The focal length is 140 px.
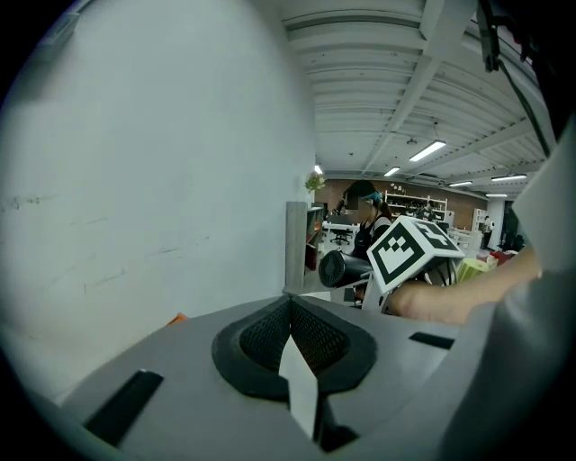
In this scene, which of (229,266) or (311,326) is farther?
(229,266)

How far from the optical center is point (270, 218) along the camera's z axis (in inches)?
26.45

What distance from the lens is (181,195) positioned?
0.837ft

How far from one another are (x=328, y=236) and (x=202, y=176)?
4.692m

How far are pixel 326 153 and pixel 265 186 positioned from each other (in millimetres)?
4347

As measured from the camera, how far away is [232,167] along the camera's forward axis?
1.303ft

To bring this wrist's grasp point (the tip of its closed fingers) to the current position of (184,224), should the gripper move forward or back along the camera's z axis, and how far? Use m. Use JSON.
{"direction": "forward", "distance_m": 0.160}

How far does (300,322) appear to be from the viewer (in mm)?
91

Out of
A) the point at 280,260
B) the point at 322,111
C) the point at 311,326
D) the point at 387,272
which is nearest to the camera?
the point at 311,326

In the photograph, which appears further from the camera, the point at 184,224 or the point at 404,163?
the point at 404,163

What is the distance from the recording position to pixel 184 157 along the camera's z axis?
0.245 meters

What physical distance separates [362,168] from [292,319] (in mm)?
5878

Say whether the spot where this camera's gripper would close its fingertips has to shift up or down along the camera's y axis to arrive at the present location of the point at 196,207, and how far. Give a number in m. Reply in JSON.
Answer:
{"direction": "up", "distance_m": 0.109}

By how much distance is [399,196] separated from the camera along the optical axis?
4.416 meters

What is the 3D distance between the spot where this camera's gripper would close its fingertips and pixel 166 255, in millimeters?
301

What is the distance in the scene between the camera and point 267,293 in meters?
0.696

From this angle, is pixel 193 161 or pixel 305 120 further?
pixel 305 120

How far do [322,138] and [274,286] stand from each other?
357.6 cm

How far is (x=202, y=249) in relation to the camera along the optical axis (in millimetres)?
325

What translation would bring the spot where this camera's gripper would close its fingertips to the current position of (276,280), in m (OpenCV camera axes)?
(-0.089, 0.257, 0.686)

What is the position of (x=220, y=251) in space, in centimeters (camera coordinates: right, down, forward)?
(-21.2, 6.7, 38.8)

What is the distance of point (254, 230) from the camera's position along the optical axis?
550mm

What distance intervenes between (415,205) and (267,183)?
6266mm

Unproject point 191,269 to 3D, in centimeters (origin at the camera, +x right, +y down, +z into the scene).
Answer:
(-24.9, 10.1, 29.1)

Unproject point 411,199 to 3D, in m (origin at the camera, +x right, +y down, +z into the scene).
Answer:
(4.821, -1.204, 4.257)

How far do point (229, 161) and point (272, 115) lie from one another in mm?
423

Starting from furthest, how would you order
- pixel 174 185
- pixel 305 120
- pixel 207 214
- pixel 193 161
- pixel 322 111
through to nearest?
1. pixel 322 111
2. pixel 305 120
3. pixel 207 214
4. pixel 193 161
5. pixel 174 185
